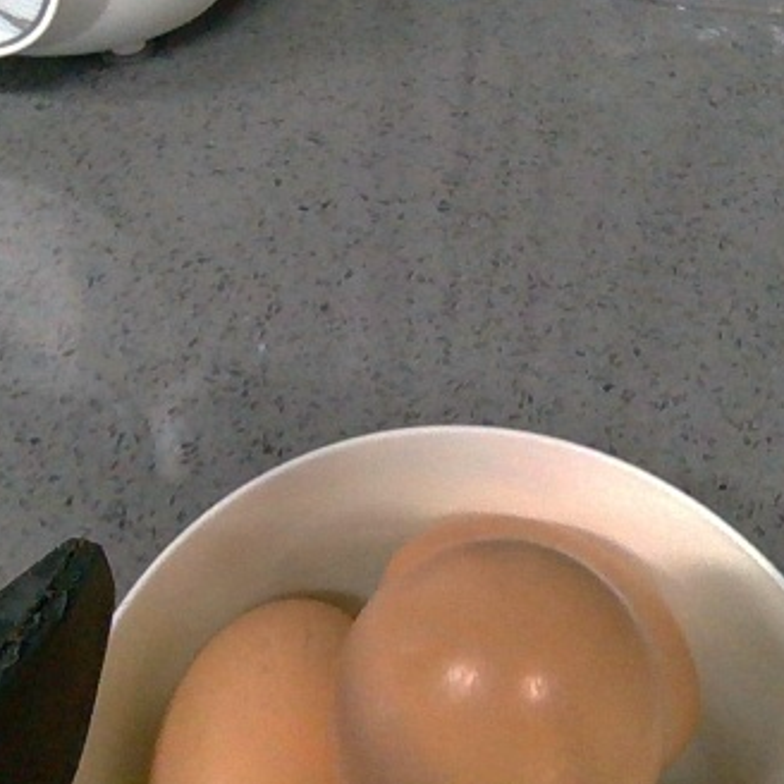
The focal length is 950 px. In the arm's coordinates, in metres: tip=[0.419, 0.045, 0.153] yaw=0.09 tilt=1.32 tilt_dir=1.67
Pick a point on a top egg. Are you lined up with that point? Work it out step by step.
Top egg: at (474, 749)
Where the gripper would land if lowered vertically: (478, 602)
Offset right in the picture ≈ 0.000 m
Offset up in the picture ≈ -0.013 m
Picture right, in the arm's axes = (cos(yaw), sin(yaw)) = (cos(0.09), sin(0.09)) = (0.996, 0.090)
Picture up, in the arm's axes = (-sin(yaw), cos(yaw)) = (-0.090, 0.996)
Move = offset right × picture right + offset up × picture up = 0.000 × (0.996, 0.090) + (-0.013) × (-0.090, 0.996) = (0.001, -0.013) m
Target = tip + move = (0.419, 0.045) + (0.001, -0.013) = (0.420, 0.032) m
Length of the move = √(0.001² + (-0.013)²) = 0.013 m
Lined up (within 0.02 m)? 0.013 < 0.02, so yes
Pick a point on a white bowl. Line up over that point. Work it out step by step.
White bowl: at (333, 498)
Where the gripper would land if lowered vertically: (478, 602)
Offset right in the picture ≈ -0.021 m
Offset up in the picture ≈ 0.044 m
Picture right, in the arm's axes = (cos(yaw), sin(yaw)) = (cos(0.09), sin(0.09)) = (0.996, 0.090)
Picture up, in the arm's axes = (-sin(yaw), cos(yaw)) = (-0.090, 0.996)
Move = offset right × picture right + offset up × picture up = -0.021 × (0.996, 0.090) + 0.044 × (-0.090, 0.996) = (-0.025, 0.042) m
Target = tip + move = (0.419, 0.045) + (-0.025, 0.042) = (0.394, 0.087) m
Length of the move = √((-0.025)² + 0.042²) = 0.049 m
Lined up before the move (within 0.02 m)? 0.049 ≥ 0.02, so no
